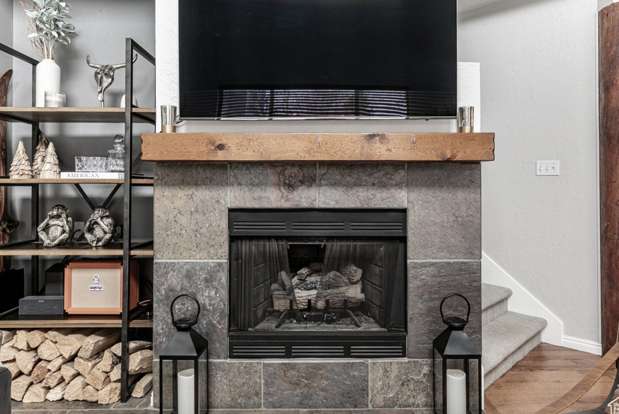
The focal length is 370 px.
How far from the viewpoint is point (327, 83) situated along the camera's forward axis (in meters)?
1.78

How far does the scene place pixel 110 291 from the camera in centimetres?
195

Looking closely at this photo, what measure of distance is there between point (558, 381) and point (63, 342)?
103 inches

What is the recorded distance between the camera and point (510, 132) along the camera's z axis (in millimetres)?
2750

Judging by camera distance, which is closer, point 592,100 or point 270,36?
point 270,36

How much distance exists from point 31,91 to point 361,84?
2.09m

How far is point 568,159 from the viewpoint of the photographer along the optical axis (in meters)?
2.49

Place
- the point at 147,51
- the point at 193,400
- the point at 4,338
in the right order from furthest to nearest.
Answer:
the point at 147,51
the point at 4,338
the point at 193,400

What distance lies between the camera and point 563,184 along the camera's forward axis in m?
2.52

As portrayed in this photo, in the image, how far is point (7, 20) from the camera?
229 centimetres

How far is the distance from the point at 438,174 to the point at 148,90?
1.84 metres

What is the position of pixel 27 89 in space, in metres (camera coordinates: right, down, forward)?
(-1.77, -0.74, 2.35)

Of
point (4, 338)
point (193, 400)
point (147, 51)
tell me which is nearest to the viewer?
point (193, 400)

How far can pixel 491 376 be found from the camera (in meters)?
2.00

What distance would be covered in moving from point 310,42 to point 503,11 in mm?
1904

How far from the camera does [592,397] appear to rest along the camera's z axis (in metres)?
1.82

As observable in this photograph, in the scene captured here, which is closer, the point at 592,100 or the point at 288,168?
the point at 288,168

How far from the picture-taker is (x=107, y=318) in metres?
1.91

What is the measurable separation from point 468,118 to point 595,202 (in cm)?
138

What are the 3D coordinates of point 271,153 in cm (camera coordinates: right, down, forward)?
(-17, -24, 164)

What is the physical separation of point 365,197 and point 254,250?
0.60m

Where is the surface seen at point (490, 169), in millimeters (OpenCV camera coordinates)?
(1398, -291, 2839)

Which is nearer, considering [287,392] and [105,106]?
[287,392]
